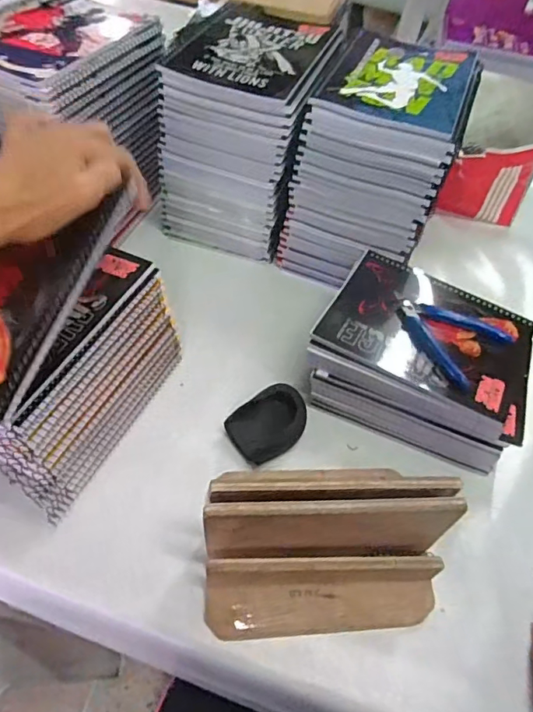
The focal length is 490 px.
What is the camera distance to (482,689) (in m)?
0.401

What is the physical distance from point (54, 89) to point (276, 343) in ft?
1.141

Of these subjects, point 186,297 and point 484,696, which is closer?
point 484,696

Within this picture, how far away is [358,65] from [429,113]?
0.111m

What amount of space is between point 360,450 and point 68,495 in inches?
11.57

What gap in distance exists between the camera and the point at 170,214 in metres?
0.660

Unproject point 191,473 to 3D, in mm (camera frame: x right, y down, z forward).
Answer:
(-77, 119, 500)

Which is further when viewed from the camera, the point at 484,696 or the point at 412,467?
the point at 412,467

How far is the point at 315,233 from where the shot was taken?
24.14 inches

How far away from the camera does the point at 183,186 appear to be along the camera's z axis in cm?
61.7

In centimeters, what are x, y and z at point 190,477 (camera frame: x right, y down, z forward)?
(-7.7, 12.3, 49.7)

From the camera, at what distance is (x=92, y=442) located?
463mm

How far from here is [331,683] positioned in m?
0.398

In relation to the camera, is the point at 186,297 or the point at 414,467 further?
the point at 186,297

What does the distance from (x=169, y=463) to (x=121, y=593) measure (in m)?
0.124

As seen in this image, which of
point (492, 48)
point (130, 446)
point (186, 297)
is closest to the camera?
point (130, 446)

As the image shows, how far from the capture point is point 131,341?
0.472m

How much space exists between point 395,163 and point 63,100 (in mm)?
342

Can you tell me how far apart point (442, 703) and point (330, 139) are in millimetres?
522

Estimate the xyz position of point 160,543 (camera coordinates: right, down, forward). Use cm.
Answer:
(-9.8, 17.4, 45.8)

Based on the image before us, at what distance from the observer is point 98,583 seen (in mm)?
437

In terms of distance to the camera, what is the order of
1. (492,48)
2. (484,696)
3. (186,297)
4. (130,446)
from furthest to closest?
(492,48)
(186,297)
(130,446)
(484,696)

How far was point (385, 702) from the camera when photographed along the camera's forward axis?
389mm
